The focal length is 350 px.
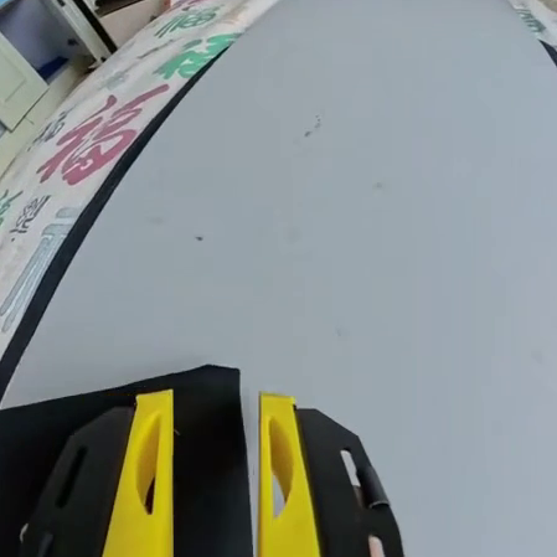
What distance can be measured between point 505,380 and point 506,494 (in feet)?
0.307

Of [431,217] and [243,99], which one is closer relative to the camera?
[431,217]

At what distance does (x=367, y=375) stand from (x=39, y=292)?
487 mm

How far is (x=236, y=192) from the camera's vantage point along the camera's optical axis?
45.5 centimetres

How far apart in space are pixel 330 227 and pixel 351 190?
61mm

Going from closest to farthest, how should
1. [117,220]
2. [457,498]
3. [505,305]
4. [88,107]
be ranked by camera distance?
[457,498] → [505,305] → [117,220] → [88,107]

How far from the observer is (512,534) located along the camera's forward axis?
0.193m

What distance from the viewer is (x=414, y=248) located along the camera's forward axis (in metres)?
0.353

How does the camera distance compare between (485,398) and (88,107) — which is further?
(88,107)

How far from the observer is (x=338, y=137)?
47.8 centimetres

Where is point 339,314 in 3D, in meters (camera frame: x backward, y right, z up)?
(-0.327, 0.056, -0.031)

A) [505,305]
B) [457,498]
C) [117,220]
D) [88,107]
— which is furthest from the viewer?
[88,107]

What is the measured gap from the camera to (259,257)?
38.6 cm

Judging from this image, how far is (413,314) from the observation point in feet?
1.025

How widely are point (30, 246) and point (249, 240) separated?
0.456 metres

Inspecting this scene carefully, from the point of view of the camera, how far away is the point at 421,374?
28.1 centimetres

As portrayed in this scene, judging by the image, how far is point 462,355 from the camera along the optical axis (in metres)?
0.283

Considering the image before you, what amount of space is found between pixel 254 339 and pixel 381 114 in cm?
37.9

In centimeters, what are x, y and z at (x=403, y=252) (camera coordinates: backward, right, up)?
(-35.2, 12.4, 3.1)

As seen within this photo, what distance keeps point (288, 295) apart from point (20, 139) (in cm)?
386.8

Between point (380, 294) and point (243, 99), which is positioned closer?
point (380, 294)

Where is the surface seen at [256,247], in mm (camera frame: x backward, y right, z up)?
(-395, -24, 34)

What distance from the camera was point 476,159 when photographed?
413 millimetres
